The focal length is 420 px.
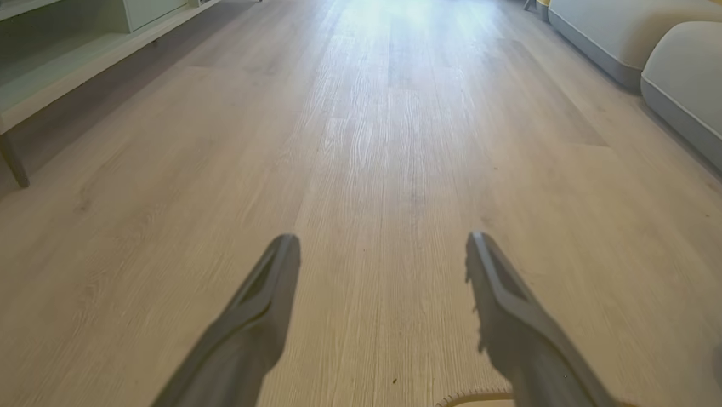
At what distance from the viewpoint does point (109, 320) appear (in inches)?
27.50

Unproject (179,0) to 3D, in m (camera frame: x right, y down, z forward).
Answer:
(-0.635, -0.712, 1.482)

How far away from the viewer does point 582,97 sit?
159.6cm

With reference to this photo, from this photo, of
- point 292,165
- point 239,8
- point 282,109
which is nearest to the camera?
point 292,165

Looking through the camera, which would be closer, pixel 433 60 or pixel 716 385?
pixel 716 385

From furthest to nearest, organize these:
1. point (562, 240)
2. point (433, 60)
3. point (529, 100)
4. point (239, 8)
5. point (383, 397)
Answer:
point (239, 8)
point (433, 60)
point (529, 100)
point (562, 240)
point (383, 397)

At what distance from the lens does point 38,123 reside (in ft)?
3.870

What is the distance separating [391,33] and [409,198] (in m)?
1.400

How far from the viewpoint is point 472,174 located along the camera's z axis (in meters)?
1.100

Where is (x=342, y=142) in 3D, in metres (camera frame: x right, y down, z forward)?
(-0.055, -0.174, 1.196)

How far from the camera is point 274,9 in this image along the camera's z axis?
230.3 cm

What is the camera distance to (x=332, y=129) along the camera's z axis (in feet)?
4.104

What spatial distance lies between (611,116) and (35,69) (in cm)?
174.6

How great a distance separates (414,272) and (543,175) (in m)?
0.546

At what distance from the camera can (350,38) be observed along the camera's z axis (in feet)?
6.492

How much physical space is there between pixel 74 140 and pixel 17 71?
0.661 feet

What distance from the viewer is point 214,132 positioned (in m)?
1.192

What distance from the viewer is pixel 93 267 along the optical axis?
78.4cm

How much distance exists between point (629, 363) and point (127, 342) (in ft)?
2.660

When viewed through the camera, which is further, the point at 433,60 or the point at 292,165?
the point at 433,60

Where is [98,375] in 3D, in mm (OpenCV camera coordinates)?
(-379, 248, 625)

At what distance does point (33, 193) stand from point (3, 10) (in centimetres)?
37.4

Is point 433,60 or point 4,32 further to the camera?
point 433,60
